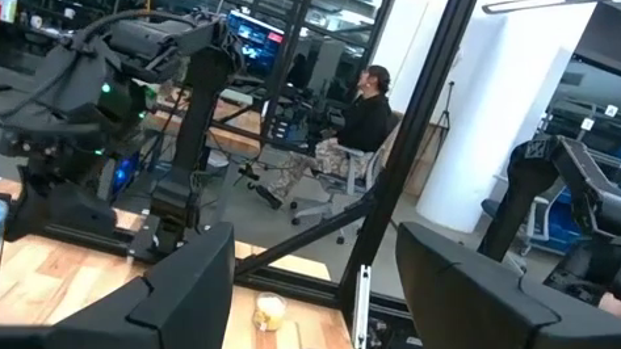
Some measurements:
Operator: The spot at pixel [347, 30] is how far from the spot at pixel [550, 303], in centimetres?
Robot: 392
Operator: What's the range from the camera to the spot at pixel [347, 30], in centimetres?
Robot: 376
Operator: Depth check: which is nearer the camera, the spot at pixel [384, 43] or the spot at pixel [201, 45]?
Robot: spot at pixel [201, 45]
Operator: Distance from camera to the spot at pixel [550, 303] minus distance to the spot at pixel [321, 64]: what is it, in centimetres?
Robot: -372
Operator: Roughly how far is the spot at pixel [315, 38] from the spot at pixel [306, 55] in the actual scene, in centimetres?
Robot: 17
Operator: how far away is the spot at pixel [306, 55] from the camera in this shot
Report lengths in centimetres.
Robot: 376
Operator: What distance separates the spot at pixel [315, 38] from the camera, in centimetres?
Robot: 376
